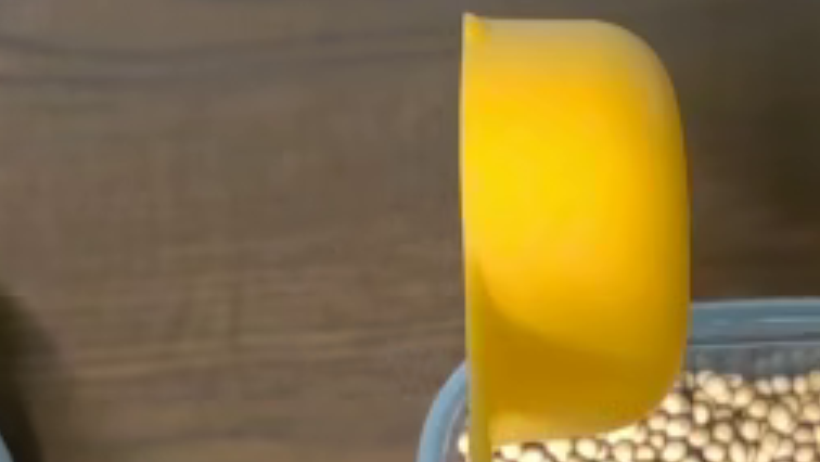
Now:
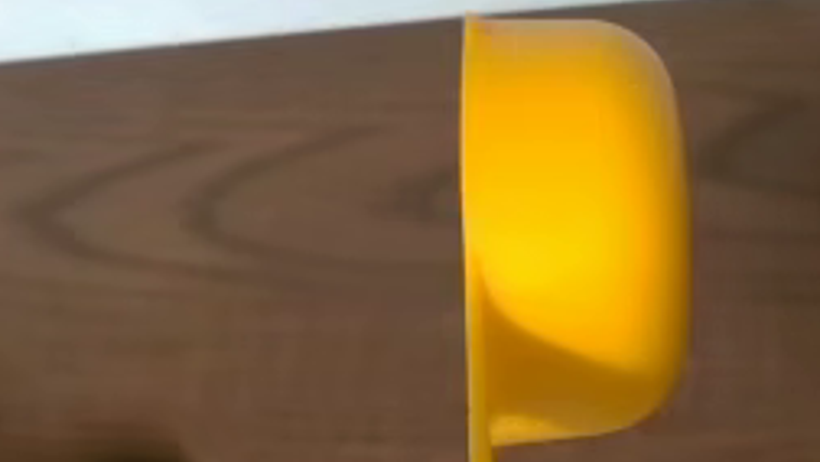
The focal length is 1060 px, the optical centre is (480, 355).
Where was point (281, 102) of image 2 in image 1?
out of view
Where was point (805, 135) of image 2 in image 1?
out of view
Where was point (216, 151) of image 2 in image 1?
out of view
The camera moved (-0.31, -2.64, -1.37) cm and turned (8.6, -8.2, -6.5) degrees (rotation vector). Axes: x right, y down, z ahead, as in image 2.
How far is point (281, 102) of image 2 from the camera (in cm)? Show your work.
In image 1: out of view, so can't triangulate
Depth by eye: about 52.0 cm
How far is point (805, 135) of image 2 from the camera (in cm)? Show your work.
In image 1: out of view, so can't triangulate
Depth by eye: about 44.3 cm
